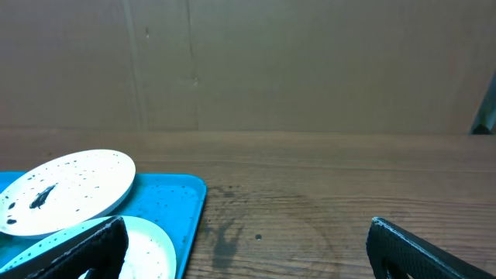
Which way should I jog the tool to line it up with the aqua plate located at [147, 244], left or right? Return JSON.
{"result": "left"}

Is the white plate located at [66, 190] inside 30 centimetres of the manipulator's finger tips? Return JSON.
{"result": false}

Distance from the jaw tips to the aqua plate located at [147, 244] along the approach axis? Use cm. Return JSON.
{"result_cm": 15.3}

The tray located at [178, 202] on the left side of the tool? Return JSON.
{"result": true}

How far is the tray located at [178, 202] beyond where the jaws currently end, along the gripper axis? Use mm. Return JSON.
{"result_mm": 236}

